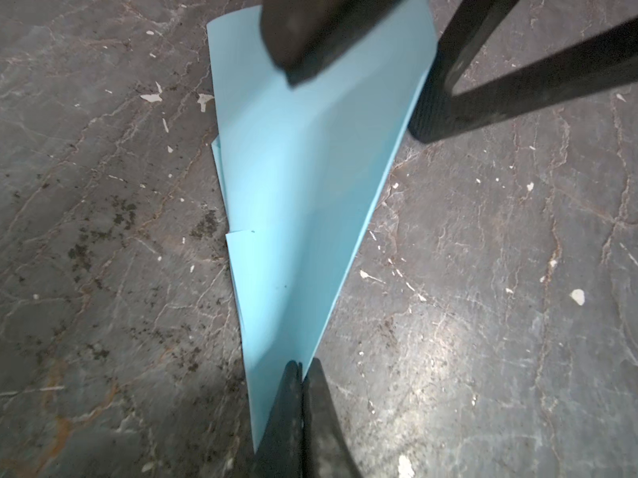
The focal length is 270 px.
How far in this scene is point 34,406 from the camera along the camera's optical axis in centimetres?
8.3

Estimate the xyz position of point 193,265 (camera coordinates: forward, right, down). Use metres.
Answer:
(0.105, -0.051, 0.010)

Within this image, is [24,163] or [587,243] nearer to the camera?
[24,163]

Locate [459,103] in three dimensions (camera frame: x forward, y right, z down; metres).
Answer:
(0.080, 0.041, -0.037)

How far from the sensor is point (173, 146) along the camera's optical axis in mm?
118

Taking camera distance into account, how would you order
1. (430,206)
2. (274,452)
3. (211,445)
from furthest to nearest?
(430,206), (211,445), (274,452)

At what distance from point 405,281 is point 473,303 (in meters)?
0.03

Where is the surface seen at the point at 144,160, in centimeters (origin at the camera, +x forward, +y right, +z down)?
(11.3, -7.8, -3.3)

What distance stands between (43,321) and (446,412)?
15.0 cm

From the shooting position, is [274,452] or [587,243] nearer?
[274,452]

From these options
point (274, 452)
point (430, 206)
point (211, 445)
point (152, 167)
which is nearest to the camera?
point (274, 452)

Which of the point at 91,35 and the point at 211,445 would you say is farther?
the point at 91,35

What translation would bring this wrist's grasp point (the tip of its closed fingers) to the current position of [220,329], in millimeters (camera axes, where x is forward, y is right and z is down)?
(4, -31, -15)

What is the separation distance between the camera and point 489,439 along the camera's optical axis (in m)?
0.11

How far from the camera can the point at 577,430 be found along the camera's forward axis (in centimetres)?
11.7

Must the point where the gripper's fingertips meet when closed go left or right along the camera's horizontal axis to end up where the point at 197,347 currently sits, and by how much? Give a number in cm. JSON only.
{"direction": "left", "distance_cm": 3.8}

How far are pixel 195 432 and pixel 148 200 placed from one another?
0.275 feet

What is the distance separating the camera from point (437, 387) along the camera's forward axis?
0.362 ft

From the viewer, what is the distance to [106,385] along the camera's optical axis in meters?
0.09

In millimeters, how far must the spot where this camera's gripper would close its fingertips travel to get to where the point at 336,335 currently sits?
21

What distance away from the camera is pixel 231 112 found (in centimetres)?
12.6

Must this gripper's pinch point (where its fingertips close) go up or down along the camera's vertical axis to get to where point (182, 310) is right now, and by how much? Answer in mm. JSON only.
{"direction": "up", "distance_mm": 21}

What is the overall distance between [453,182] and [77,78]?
193 millimetres

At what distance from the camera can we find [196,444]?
89 mm

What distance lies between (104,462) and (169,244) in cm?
6.7

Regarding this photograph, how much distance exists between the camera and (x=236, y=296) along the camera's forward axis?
10.4 cm

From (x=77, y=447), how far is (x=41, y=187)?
91 mm
